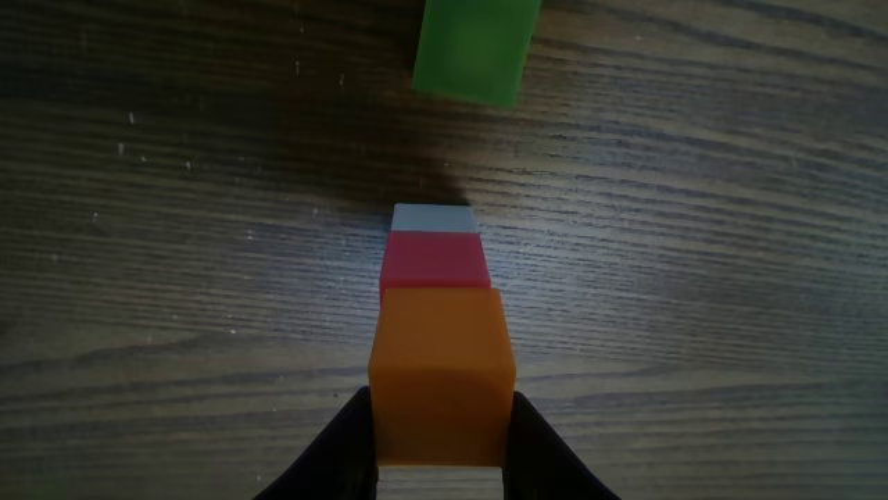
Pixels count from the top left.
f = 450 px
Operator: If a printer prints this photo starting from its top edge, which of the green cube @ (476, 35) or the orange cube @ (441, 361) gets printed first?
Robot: the green cube
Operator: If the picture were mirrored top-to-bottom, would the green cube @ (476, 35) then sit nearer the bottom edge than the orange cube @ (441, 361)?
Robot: yes
